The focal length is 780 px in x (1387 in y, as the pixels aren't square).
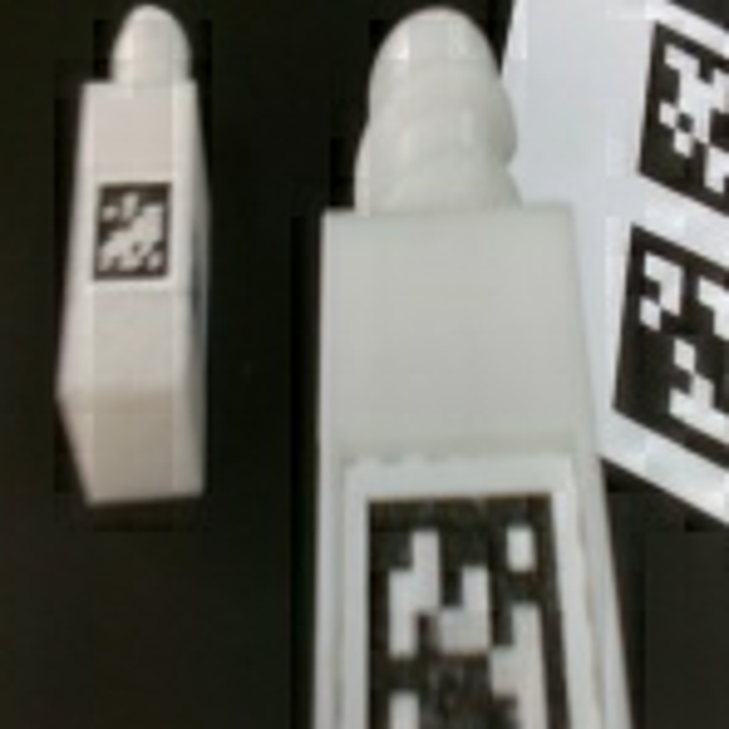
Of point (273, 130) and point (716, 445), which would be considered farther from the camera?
point (273, 130)

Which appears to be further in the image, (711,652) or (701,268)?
(701,268)

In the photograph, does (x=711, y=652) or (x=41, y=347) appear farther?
(x=41, y=347)

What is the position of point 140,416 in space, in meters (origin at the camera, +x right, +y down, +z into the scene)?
(-0.053, 0.007, 0.189)

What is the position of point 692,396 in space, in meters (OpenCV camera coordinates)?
(0.099, 0.005, 0.229)

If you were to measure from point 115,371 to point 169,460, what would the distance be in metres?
0.020

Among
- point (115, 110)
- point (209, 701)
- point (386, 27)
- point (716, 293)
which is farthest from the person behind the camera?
point (386, 27)

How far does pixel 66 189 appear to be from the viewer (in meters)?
0.243

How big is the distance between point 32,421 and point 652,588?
0.170 meters

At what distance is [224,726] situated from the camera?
0.622 ft

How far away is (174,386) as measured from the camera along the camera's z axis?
0.187 metres

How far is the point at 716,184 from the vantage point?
0.845 feet

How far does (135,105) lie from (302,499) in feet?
0.244

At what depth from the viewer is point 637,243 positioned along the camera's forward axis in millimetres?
247

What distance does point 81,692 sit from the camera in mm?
192

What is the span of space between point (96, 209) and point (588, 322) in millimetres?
141

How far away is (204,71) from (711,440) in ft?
0.570

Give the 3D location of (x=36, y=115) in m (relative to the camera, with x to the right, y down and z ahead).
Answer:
(-0.102, -0.043, 0.252)

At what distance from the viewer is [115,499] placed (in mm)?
207

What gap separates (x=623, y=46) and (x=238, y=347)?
152 millimetres

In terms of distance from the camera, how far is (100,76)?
259 millimetres

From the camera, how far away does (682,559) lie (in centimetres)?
21.0

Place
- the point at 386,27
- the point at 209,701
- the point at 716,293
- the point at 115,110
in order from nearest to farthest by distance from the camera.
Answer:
the point at 209,701 → the point at 115,110 → the point at 716,293 → the point at 386,27
